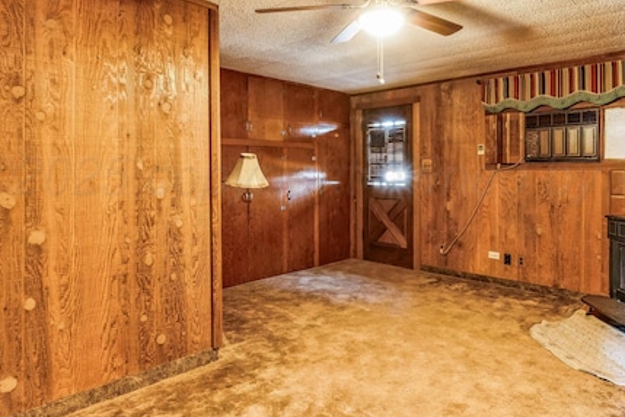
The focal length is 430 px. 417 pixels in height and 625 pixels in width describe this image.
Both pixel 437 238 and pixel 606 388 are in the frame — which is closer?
pixel 606 388

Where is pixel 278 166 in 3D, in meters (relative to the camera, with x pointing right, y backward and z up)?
(-0.41, -5.57, 0.55)

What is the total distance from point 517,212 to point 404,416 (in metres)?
3.20

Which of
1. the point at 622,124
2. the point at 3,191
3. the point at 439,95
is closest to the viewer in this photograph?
the point at 3,191

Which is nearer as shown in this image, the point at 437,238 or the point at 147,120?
the point at 147,120

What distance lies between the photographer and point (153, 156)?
2.79 meters

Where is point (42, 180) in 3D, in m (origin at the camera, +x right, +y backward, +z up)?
(-1.41, -2.40, 0.16)

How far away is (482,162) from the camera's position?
500 centimetres

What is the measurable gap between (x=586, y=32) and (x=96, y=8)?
3632 mm

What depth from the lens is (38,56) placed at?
2335 mm

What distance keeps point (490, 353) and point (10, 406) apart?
289cm

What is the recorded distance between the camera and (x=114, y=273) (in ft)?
8.76

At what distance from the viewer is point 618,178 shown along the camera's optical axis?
397 centimetres

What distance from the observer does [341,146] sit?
6361mm

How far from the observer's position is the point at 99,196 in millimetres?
2594

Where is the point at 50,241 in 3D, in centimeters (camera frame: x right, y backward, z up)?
(-138, -244, -16)

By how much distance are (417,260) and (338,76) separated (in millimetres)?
2631

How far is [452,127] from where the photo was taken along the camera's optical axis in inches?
207

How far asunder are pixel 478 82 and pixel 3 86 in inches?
178

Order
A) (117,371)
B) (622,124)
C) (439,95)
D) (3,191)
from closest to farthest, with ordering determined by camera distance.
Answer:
(3,191), (117,371), (622,124), (439,95)

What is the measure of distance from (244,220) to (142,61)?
2.79 metres

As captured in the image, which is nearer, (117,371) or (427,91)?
(117,371)

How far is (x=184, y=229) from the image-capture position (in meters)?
2.96
